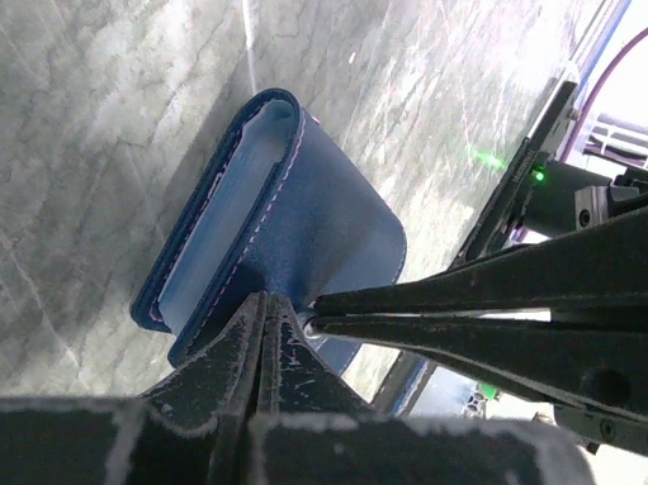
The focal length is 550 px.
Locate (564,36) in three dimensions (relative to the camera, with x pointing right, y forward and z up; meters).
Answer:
(0.182, 0.424, 0.157)

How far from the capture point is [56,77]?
10.0 cm

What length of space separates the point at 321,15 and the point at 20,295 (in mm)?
112

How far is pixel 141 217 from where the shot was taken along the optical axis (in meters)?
0.132

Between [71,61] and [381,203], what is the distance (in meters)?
0.108

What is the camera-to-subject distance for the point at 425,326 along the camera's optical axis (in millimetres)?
146

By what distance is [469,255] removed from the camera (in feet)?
1.430

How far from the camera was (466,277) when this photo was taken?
142 mm

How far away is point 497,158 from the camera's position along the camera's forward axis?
400mm

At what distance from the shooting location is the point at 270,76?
0.152 metres

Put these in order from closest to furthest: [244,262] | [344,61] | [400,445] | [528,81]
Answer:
1. [400,445]
2. [244,262]
3. [344,61]
4. [528,81]

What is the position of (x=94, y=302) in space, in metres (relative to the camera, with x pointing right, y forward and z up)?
(-0.056, 0.130, -0.015)

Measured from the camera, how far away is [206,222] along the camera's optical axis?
14.5cm

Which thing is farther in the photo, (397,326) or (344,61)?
(344,61)

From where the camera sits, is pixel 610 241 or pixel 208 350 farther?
pixel 610 241

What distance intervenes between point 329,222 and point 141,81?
6.5 cm

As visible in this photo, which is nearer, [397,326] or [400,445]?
[400,445]

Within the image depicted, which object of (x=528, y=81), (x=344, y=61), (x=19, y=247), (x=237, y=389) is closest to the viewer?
(x=237, y=389)

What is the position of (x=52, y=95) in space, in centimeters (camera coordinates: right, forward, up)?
(-5.2, 10.0, 2.8)

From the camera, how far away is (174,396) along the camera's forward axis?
7.8 centimetres

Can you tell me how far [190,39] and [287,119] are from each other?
3.3 centimetres

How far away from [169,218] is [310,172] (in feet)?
0.126

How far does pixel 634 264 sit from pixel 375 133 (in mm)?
123
